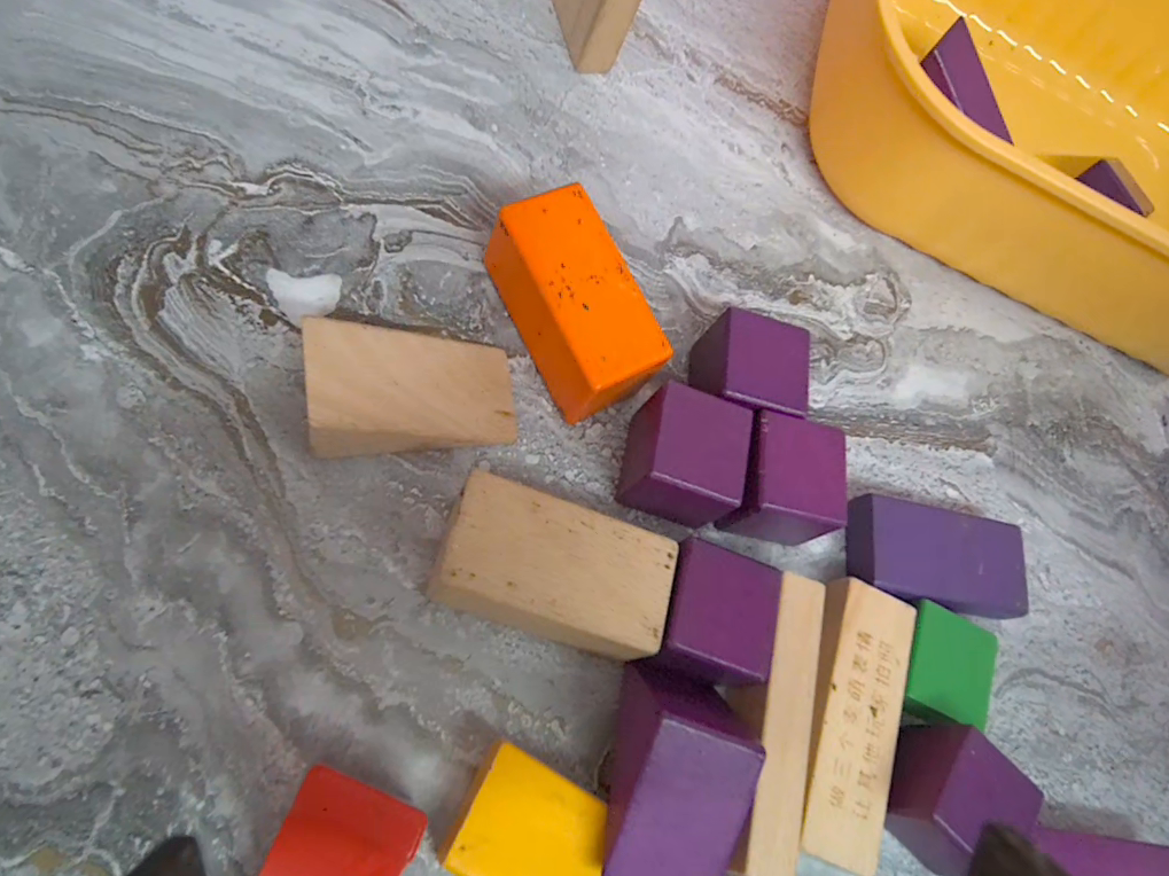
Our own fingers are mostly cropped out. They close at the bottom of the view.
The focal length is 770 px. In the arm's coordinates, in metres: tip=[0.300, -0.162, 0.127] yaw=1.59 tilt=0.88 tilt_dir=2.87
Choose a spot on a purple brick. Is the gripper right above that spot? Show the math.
Purple brick: pixel (687, 758)
Where the gripper would land: (443, 802)
Error right in the image ≈ 0.052 m
Error up in the image ≈ 0.010 m
Image right, in the arm's axes = (cos(yaw), sin(yaw)) = (cos(1.59), sin(1.59)) = (-0.019, 1.000)
Image up, in the arm's axes = (-sin(yaw), cos(yaw)) = (-1.000, -0.019)
Move = error right × image right + error up × image up = 0.052 × (-0.019, 1.000) + 0.010 × (-1.000, -0.019) = (-0.011, 0.052) m
Target = tip + move = (0.300, -0.162) + (-0.011, 0.052) = (0.289, -0.110) m
Length of the move = √((-0.011)² + 0.052²) = 0.053 m
Lined up (within 0.02 m)? 0.053 ≥ 0.02, so no
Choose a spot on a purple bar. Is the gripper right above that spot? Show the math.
Purple bar: pixel (795, 490)
Where the gripper would land: (443, 802)
Error right in the image ≈ 0.094 m
Error up in the image ≈ 0.078 m
Image right, in the arm's axes = (cos(yaw), sin(yaw)) = (cos(1.59), sin(1.59)) = (-0.019, 1.000)
Image up, in the arm's axes = (-sin(yaw), cos(yaw)) = (-1.000, -0.019)
Move = error right × image right + error up × image up = 0.094 × (-0.019, 1.000) + 0.078 × (-1.000, -0.019) = (-0.080, 0.093) m
Target = tip + move = (0.300, -0.162) + (-0.080, 0.093) = (0.220, -0.069) m
Length of the move = √((-0.080)² + 0.093²) = 0.123 m
Lined up (within 0.02 m)? 0.123 ≥ 0.02, so no
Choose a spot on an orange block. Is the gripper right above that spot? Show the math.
Orange block: pixel (595, 342)
Where the gripper would land: (443, 802)
Error right in the image ≈ 0.031 m
Error up in the image ≈ 0.114 m
Image right, in the arm's axes = (cos(yaw), sin(yaw)) = (cos(1.59), sin(1.59)) = (-0.019, 1.000)
Image up, in the arm's axes = (-sin(yaw), cos(yaw)) = (-1.000, -0.019)
Move = error right × image right + error up × image up = 0.031 × (-0.019, 1.000) + 0.114 × (-1.000, -0.019) = (-0.115, 0.029) m
Target = tip + move = (0.300, -0.162) + (-0.115, 0.029) = (0.185, -0.133) m
Length of the move = √((-0.115)² + 0.029²) = 0.119 m
Lined up (within 0.02 m)? 0.119 ≥ 0.02, so no
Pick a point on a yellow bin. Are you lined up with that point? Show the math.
Yellow bin: pixel (1154, 64)
Where the gripper would land: (443, 802)
Error right in the image ≈ 0.310 m
Error up in the image ≈ 0.293 m
Image right, in the arm's axes = (cos(yaw), sin(yaw)) = (cos(1.59), sin(1.59)) = (-0.019, 1.000)
Image up, in the arm's axes = (-sin(yaw), cos(yaw)) = (-1.000, -0.019)
Move = error right × image right + error up × image up = 0.310 × (-0.019, 1.000) + 0.293 × (-1.000, -0.019) = (-0.299, 0.304) m
Target = tip + move = (0.300, -0.162) + (-0.299, 0.304) = (0.001, 0.142) m
Length of the move = √((-0.299)² + 0.304²) = 0.426 m
Lined up (within 0.02 m)? 0.426 ≥ 0.02, so no
